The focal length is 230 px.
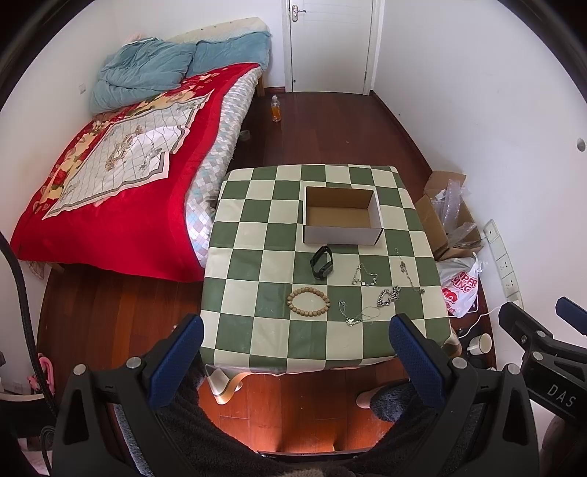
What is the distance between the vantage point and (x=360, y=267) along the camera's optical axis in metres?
0.483

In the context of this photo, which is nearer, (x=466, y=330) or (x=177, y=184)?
(x=177, y=184)

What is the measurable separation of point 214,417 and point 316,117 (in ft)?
6.695

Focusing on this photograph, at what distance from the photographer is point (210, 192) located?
2.043 feet

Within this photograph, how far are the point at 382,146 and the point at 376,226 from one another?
1.237 metres

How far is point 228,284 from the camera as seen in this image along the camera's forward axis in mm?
468

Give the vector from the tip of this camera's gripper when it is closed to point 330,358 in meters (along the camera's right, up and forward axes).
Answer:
(0.066, -0.172, 0.257)

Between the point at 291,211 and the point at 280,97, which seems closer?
the point at 291,211

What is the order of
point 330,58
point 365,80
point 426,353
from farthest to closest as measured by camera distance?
1. point 365,80
2. point 330,58
3. point 426,353

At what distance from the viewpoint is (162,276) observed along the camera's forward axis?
2.345 feet

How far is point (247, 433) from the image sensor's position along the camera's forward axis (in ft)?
1.986

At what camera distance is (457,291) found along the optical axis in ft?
2.352

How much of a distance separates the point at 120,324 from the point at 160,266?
1.658 ft

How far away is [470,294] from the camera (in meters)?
0.688

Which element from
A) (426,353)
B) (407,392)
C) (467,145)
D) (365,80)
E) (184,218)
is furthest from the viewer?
(365,80)

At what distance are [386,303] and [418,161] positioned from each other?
4.373 ft

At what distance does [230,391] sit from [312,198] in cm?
51.8

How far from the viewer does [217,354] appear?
1.282 ft

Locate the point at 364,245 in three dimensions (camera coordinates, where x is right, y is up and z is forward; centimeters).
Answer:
(16.2, 0.8, 51.0)

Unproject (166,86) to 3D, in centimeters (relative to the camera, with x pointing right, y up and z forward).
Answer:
(-97.7, 122.8, 116.0)

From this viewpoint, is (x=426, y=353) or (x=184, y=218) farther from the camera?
(x=184, y=218)

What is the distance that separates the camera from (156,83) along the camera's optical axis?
1.112 metres

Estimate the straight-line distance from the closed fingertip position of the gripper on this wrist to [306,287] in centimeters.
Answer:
33.0

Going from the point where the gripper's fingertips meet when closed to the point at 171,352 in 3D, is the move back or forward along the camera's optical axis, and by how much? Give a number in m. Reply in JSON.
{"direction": "back", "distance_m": 0.056}

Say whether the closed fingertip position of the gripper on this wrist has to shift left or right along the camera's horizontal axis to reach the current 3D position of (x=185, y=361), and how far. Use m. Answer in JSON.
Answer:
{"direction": "left", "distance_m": 0.049}

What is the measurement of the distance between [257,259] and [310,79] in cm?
220.4

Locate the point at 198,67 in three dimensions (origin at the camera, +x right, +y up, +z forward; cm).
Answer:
(-81.1, 152.4, 130.1)
